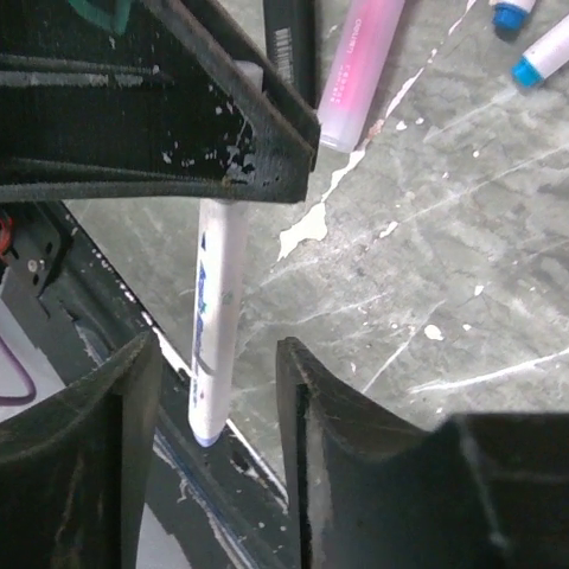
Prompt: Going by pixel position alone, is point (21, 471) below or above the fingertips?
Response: below

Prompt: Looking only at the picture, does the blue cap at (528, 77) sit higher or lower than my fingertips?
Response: higher

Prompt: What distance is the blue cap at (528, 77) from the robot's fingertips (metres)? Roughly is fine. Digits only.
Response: 0.16

